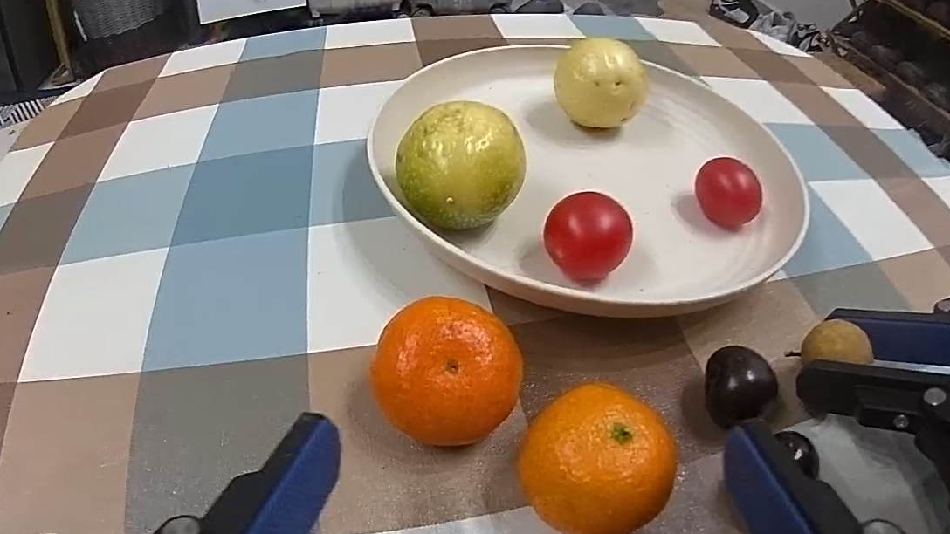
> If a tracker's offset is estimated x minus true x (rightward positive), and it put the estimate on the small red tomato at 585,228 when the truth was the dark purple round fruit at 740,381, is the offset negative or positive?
Negative
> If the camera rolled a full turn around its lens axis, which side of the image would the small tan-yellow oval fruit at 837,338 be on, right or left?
Right
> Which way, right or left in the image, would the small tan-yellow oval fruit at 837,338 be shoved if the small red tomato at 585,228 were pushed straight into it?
Right
